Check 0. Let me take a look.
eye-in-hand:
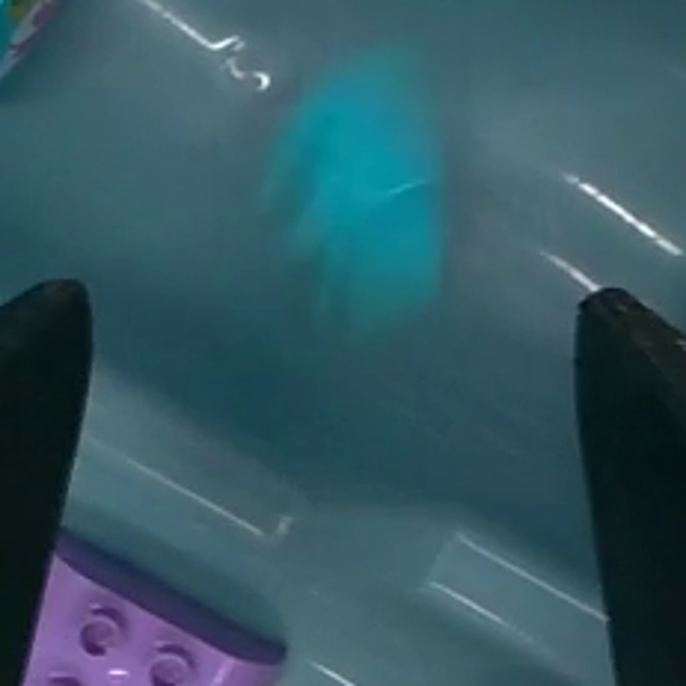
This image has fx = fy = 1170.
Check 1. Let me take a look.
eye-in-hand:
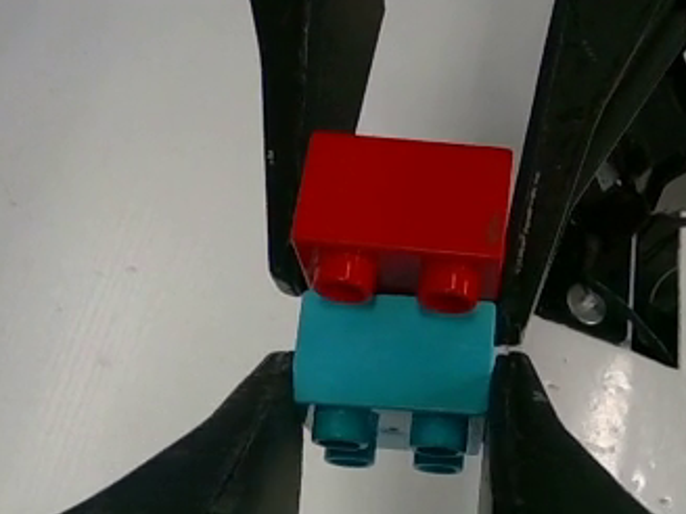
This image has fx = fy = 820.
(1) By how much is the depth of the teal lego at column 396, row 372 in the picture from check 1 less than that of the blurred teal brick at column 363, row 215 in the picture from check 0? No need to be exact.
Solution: 11 centimeters.
